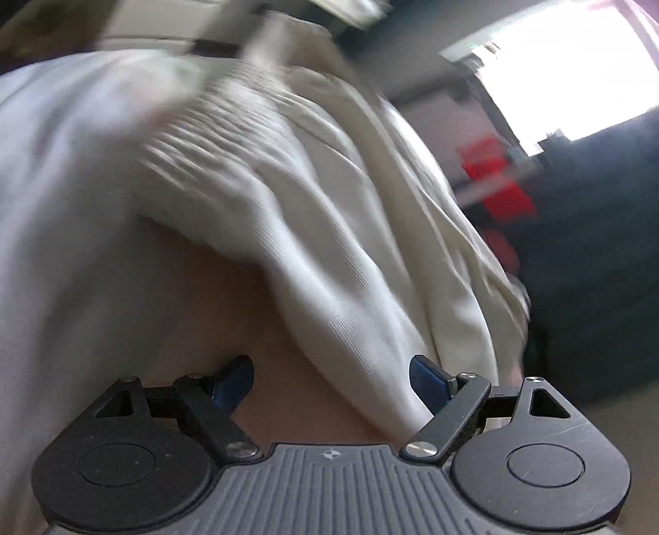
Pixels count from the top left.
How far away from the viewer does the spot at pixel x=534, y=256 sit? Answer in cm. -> 141.7 centimetres.
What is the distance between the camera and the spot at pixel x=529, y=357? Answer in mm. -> 1231 millimetres.
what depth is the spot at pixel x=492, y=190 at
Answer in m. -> 0.975 metres.
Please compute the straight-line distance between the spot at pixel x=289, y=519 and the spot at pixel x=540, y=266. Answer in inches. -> 71.1 inches.
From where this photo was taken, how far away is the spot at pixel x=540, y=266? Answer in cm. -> 142.3 centimetres.
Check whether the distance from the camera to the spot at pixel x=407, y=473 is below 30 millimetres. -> No.
